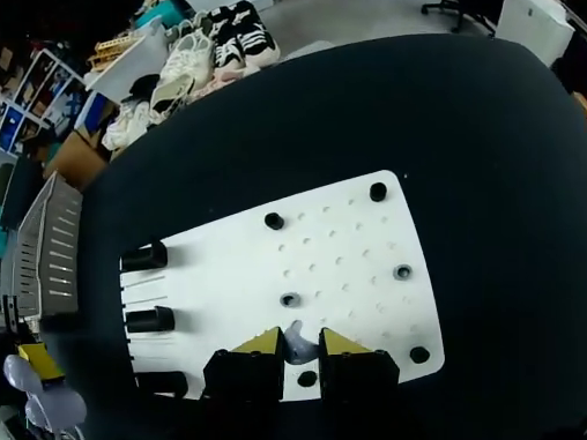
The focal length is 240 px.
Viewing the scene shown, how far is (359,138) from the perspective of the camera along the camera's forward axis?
0.665ft

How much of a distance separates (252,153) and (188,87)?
57.1cm

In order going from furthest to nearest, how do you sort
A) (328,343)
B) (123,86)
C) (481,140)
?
1. (123,86)
2. (481,140)
3. (328,343)

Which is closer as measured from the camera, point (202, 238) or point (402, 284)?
point (402, 284)

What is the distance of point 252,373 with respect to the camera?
0.07 meters

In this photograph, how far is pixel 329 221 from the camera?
0.18 meters

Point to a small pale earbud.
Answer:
(298, 337)

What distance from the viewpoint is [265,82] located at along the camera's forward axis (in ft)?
0.85

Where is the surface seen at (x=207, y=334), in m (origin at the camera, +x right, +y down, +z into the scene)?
(-0.073, 0.095, 0.179)

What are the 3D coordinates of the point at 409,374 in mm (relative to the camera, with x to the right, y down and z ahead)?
(81, 108, 132)

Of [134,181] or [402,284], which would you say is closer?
[402,284]

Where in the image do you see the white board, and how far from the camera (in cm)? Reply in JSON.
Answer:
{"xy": [343, 248], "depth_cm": 17.1}

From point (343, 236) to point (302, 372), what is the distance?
0.346 feet

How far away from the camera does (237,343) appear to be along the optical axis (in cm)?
17.1

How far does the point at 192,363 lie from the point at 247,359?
14.1cm

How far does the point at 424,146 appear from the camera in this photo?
0.18m

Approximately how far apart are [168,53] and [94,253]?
0.97m

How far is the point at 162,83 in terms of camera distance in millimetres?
647

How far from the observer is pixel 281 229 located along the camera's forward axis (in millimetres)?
188
